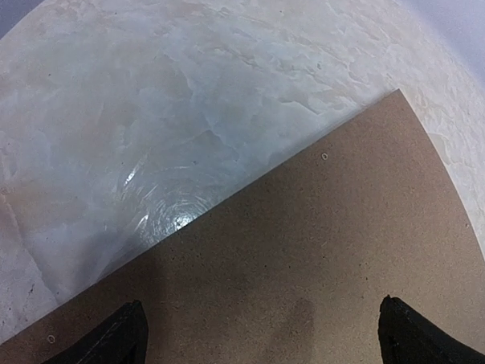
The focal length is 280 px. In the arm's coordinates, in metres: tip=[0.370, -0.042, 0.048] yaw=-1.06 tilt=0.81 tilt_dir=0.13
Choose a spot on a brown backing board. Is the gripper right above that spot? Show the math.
Brown backing board: at (274, 283)
Going straight down, the gripper lands at: (232, 305)
Offset right in the image ≈ 0.023 m
Offset up in the image ≈ 0.010 m
Image right, in the arm's axes = (cos(yaw), sin(yaw)) = (cos(-1.06), sin(-1.06)) = (0.489, -0.872)
Image up, in the arm's axes = (-sin(yaw), cos(yaw)) = (0.872, 0.489)
Move = offset right · image right + offset up · image up = 0.023 · (0.489, -0.872) + 0.010 · (0.872, 0.489) = (0.020, -0.015) m
Target = tip + move = (0.370, -0.042) + (0.020, -0.015) = (0.390, -0.057) m
Length of the move = √(0.020² + (-0.015)²) = 0.025 m
Lined up (within 0.02 m)? 0.025 ≥ 0.02, so no
